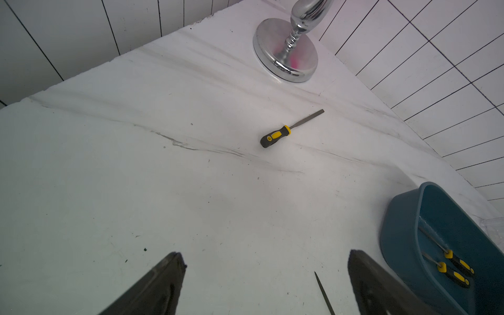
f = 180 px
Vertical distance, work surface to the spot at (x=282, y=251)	0.0 inches
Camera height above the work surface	9.0 inches
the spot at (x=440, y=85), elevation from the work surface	3.9 inches
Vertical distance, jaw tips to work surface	5.1 inches
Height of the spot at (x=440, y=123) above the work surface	2.0 inches
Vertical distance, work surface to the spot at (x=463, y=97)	4.5 inches
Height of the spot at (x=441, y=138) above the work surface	1.2 inches
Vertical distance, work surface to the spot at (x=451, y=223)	1.7 inches
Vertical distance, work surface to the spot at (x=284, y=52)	0.8 inches
